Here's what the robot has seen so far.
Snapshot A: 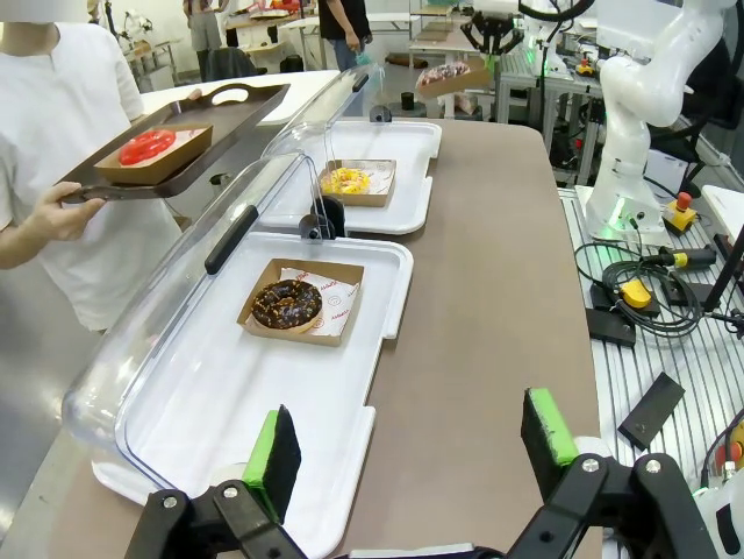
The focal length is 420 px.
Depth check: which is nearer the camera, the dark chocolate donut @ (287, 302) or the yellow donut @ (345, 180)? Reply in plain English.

Of the dark chocolate donut @ (287, 302) and the yellow donut @ (345, 180), the one in front from the camera's view is the dark chocolate donut.

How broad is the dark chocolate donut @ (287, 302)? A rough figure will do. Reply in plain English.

From the image, the width of the dark chocolate donut @ (287, 302) is estimated at 9 cm.

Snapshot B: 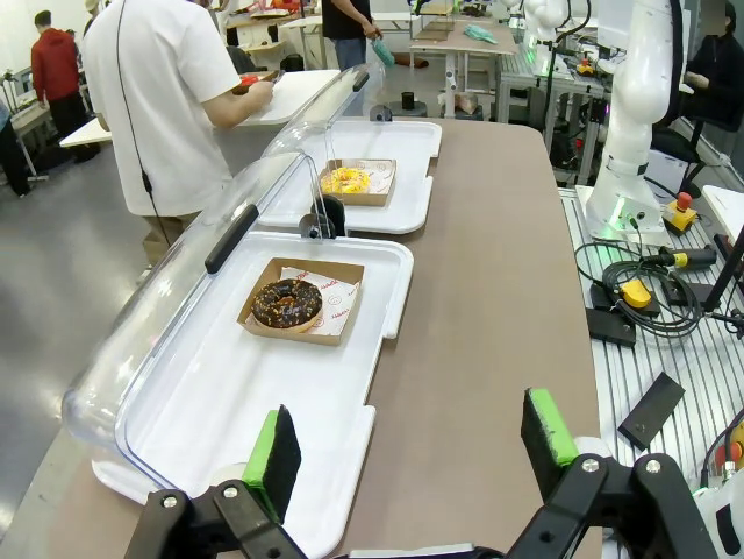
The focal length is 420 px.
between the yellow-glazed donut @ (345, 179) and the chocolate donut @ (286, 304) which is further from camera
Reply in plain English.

From the camera's viewpoint, the farther of the yellow-glazed donut @ (345, 179) and the chocolate donut @ (286, 304) is the yellow-glazed donut.

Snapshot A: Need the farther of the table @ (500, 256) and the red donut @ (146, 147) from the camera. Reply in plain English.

Measured from the camera, the farther of the table @ (500, 256) and the red donut @ (146, 147) is the table.

